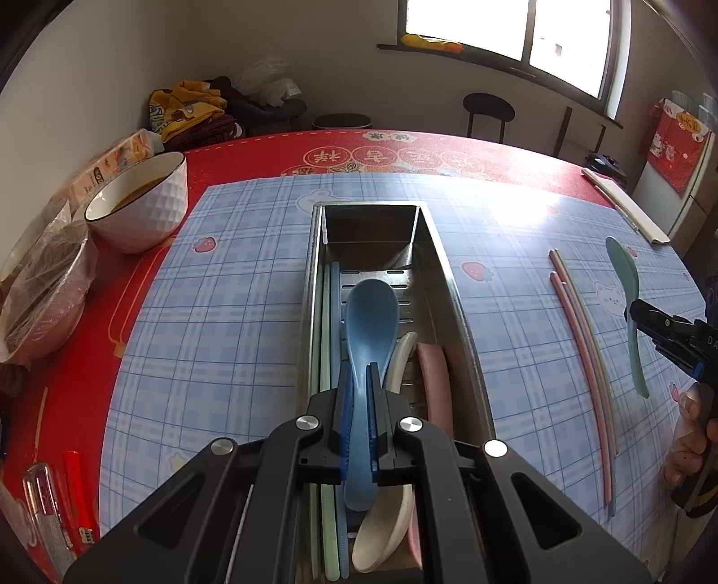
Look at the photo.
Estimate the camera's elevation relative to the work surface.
The camera is 6.6 inches above the work surface.
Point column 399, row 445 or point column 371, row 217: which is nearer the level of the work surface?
Of point column 399, row 445 and point column 371, row 217, point column 371, row 217 is lower.
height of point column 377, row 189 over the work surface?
Relative to the work surface, the height of point column 377, row 189 is 0.0 inches.
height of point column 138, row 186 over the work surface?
Relative to the work surface, the height of point column 138, row 186 is 1.8 inches.
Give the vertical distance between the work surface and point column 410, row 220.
Point column 410, row 220 is 1.0 inches above the work surface.
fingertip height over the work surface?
The tool tip's height over the work surface is 1.7 inches.
